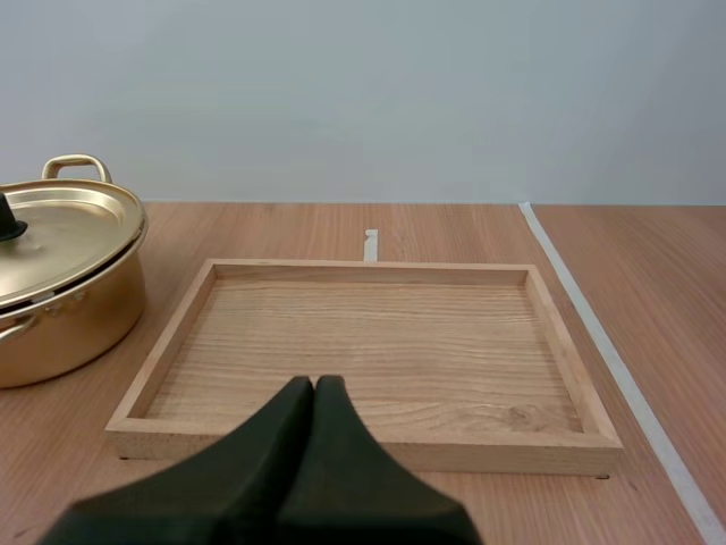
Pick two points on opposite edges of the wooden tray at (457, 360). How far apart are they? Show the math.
Actual size ≈ 25.9 cm
Edge pixels: (147, 359), (586, 371)
Size in pixels = √((586 − 147)² + (371 − 359)²) = 439 px
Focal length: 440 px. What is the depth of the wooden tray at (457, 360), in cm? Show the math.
Distance from the camera = focal length × actual size / size in pixels = 440 × 25.9 / 439 = 26.0 cm
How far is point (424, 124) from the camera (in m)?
0.428
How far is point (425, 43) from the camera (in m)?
0.386
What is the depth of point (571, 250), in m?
0.401
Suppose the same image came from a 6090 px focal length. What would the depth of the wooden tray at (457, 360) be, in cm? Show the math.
Distance from the camera = focal length × actual size / size in pixels = 6090 × 25.9 / 439 = 359.3 cm
